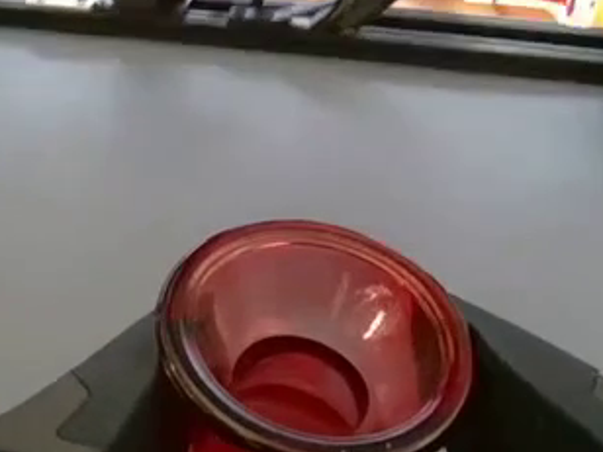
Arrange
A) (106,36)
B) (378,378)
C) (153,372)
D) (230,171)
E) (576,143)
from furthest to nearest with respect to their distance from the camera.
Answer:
(106,36), (576,143), (230,171), (378,378), (153,372)

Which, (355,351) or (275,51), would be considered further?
(275,51)

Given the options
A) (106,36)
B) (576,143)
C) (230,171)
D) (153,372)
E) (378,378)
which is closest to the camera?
(153,372)

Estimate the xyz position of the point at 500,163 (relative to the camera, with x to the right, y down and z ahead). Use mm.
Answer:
(109, -35, 359)

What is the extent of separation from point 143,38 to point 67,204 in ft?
0.671

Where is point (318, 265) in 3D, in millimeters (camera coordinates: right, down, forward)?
(2, 6, 100)

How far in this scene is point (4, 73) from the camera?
0.385m

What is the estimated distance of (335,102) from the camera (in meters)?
0.398

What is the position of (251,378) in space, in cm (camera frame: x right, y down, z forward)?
(-0.8, 2.2, 9.3)

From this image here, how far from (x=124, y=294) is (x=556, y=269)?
0.188 meters

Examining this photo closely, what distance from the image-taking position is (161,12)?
17.48 inches

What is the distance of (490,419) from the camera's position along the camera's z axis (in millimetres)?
85

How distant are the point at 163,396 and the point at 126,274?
0.615 feet

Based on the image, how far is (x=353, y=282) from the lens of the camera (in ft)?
0.324

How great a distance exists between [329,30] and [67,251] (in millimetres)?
265

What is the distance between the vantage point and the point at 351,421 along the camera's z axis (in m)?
0.094

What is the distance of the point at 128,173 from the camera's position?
0.313m

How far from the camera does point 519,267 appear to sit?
28.9cm

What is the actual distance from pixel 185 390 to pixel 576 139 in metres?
0.368

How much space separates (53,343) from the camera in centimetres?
22.3

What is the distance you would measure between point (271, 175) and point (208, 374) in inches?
9.83

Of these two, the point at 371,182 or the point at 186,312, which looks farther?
the point at 371,182

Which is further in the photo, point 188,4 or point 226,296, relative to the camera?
point 188,4
